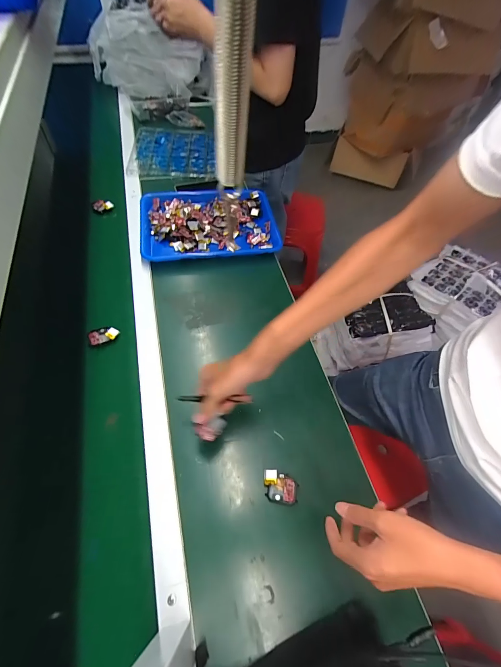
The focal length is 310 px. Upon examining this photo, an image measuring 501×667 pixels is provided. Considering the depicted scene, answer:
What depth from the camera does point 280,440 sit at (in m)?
0.50

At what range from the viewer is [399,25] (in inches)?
55.93

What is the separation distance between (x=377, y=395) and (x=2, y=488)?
77.4 cm

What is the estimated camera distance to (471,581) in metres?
0.27

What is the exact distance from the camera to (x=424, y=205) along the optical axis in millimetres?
337

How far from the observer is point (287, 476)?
0.47m

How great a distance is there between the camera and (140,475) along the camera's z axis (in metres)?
0.59

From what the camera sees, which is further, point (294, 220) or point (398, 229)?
point (294, 220)

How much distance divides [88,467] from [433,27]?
2158 millimetres

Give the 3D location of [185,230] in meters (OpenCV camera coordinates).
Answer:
(-0.153, -0.243, 0.745)

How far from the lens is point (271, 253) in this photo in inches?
29.09

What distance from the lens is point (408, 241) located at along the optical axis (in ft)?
1.17

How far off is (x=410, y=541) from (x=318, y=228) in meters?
1.33

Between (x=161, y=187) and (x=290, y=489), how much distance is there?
825 millimetres

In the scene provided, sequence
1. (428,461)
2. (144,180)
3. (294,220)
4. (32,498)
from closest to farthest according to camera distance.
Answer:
(428,461) < (32,498) < (144,180) < (294,220)

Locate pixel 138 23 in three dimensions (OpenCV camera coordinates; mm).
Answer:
(-366, -1015, 1062)

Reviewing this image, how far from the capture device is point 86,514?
1.763ft

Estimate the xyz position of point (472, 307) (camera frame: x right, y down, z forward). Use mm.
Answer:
(779, -90, 1073)

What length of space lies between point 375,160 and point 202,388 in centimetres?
223.0

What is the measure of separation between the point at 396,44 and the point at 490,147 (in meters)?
1.75

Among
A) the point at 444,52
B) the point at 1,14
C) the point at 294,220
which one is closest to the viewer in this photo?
the point at 1,14

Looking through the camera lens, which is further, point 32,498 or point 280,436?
point 32,498

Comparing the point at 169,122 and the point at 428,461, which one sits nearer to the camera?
the point at 428,461
